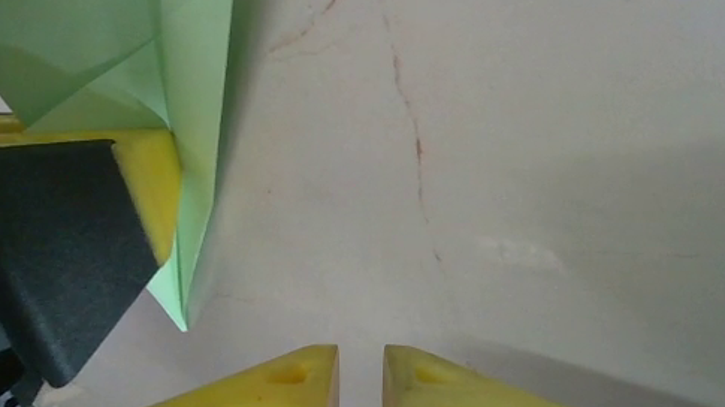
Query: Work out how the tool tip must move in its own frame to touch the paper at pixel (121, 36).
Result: 2.5 inches left / 1.3 inches up / 3.4 inches forward.
